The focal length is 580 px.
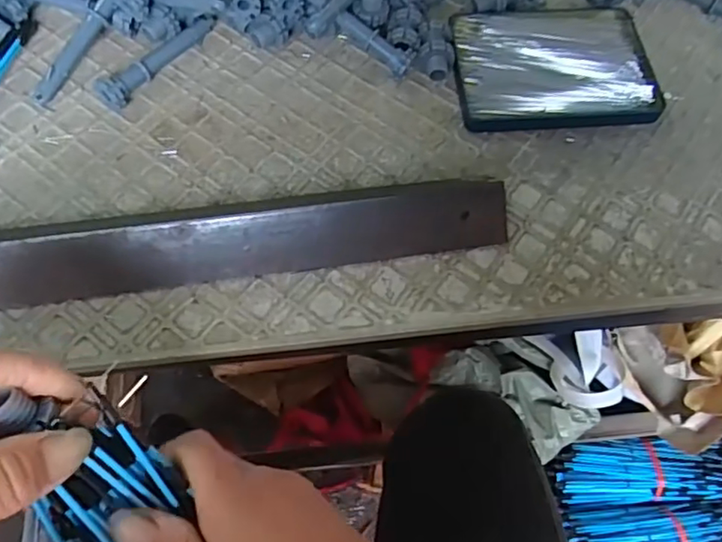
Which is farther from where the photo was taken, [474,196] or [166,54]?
[166,54]

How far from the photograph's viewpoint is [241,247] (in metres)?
0.317

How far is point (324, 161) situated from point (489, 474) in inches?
12.53

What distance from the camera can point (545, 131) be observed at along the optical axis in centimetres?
37.4

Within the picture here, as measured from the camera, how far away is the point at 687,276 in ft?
1.088

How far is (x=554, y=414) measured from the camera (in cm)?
87.8

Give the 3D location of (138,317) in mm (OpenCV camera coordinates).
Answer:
(-120, 25, 313)

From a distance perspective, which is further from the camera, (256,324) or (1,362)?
(256,324)

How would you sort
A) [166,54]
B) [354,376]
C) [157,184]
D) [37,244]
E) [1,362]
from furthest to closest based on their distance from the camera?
[354,376] → [166,54] → [157,184] → [37,244] → [1,362]

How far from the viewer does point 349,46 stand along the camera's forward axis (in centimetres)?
40.1

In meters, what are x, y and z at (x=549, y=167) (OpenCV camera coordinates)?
(0.117, -0.064, 0.362)

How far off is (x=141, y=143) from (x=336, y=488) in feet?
2.567

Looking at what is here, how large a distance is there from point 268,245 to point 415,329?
0.304ft

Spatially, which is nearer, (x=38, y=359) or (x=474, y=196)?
(x=38, y=359)

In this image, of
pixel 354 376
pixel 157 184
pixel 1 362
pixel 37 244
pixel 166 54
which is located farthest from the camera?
pixel 354 376

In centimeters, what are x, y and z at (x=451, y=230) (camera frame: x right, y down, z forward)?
(5.2, -2.3, 33.1)

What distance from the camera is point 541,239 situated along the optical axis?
342 mm

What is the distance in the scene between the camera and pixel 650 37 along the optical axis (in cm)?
41.2

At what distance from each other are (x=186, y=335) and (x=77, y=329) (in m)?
0.057

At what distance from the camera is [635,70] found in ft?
1.262

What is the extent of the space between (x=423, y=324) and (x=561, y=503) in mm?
746

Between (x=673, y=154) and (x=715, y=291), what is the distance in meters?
0.095

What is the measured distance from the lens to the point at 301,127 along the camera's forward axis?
1.215 feet
